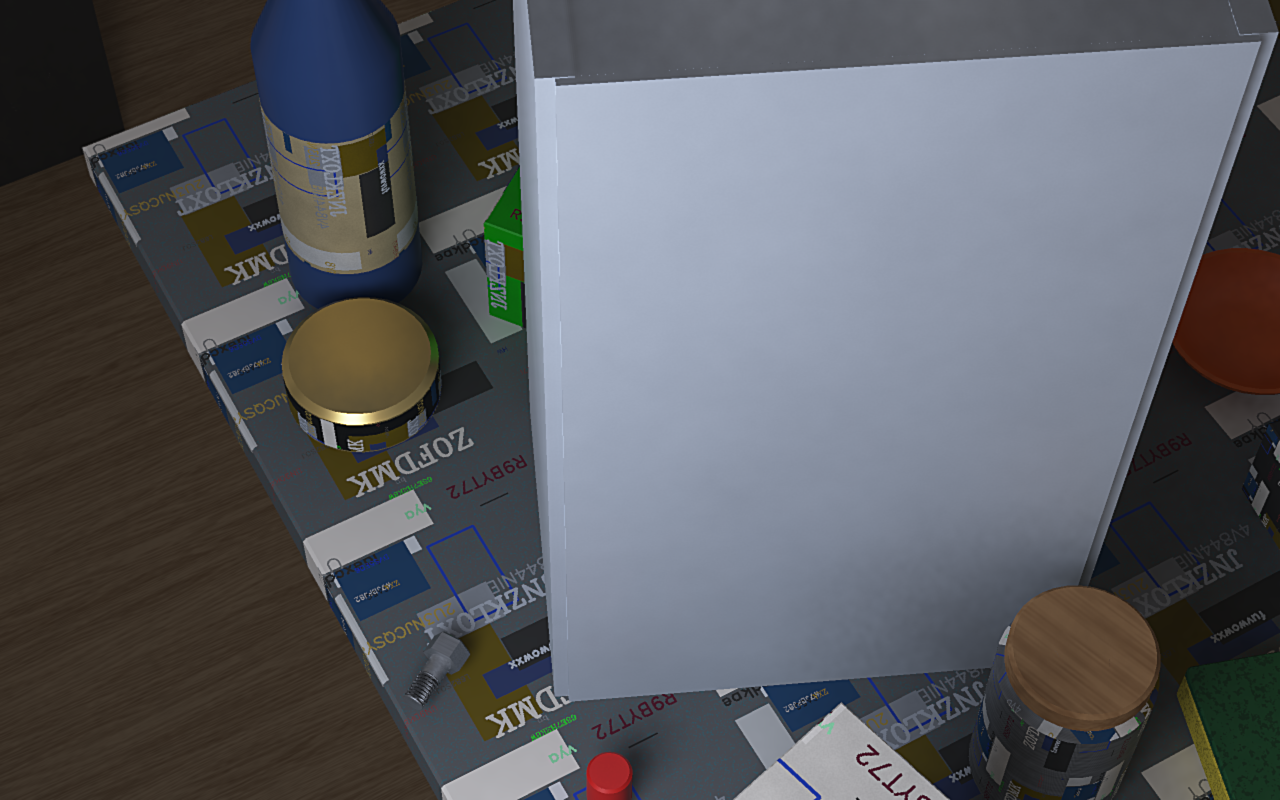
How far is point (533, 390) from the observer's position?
1.179 m

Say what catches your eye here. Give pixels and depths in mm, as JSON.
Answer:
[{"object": "can", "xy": [362, 374], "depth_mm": 1269}, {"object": "cylinder", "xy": [609, 777], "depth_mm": 1143}]

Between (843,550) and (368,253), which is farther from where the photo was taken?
(368,253)

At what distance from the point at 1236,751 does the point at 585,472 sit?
0.373 m

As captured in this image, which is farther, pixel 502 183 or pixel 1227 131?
pixel 502 183

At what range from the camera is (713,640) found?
116.0 cm

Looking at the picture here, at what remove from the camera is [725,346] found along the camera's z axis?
0.954 m

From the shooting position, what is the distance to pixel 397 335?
4.212 ft

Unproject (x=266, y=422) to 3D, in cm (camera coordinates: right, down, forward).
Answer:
(-20.5, 1.2, 129.3)

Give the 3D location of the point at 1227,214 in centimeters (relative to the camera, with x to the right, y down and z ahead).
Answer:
(34.5, -10.9, 138.6)

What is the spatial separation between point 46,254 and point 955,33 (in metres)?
1.622

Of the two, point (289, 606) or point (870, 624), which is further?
point (289, 606)

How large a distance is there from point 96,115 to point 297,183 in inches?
45.67

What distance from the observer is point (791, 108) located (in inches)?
32.98

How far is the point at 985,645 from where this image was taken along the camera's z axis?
1.193 m

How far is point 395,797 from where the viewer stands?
6.500ft

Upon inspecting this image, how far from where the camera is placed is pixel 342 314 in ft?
4.237

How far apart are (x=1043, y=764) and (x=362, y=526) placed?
0.384 meters
